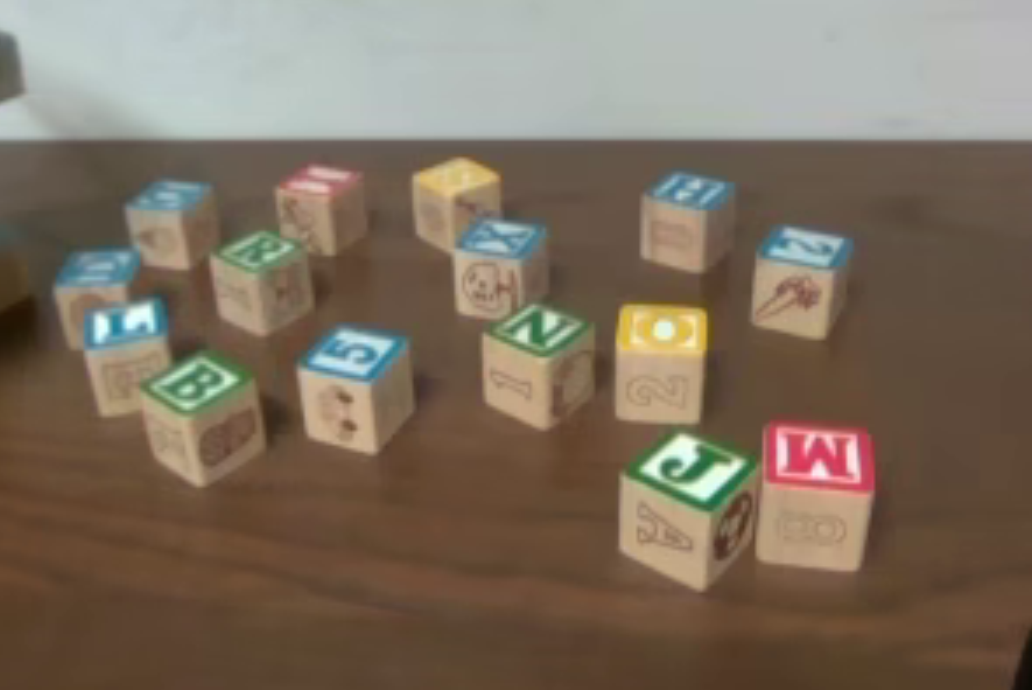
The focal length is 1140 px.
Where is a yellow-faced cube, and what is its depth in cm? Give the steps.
Location: (666, 330)
Opposite edges: (617, 364), (704, 364)
Size in the image = 704 - 617 = 87 px
Physical size ~ 2.9 cm
Depth = focal length * physical size / size in the image = 1140 * 2.9 / 87 = 38.0 cm
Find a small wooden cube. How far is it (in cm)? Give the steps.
Location: (687, 481)
Opposite edges: (620, 482), (753, 535)
Size in the image = sqrt((753 - 620)**2 + (535 - 482)**2) = 143 px
Physical size ~ 4.2 cm
Depth = focal length * physical size / size in the image = 1140 * 4.2 / 143 = 33.5 cm
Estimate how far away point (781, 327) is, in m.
0.442
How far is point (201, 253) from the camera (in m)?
0.526
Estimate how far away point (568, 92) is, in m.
0.607
